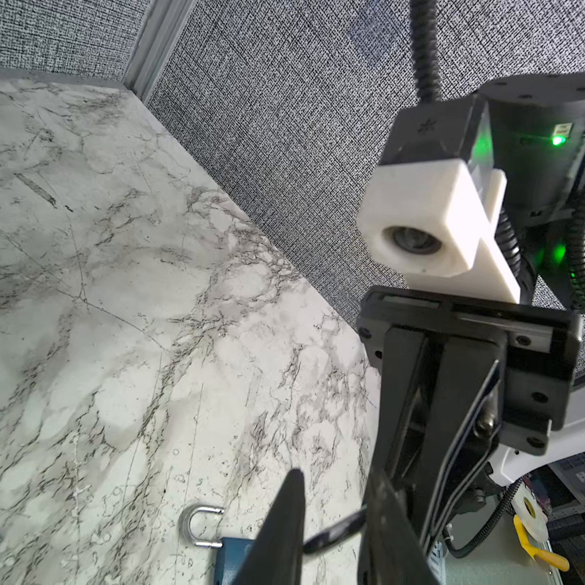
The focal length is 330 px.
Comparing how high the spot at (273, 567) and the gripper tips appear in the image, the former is lower.
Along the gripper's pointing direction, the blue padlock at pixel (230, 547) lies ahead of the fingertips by 104 mm.
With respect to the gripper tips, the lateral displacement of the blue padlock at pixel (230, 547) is 88 mm to the left.
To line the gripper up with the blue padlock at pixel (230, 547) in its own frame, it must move 219 mm down.
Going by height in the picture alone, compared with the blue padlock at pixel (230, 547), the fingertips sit higher.
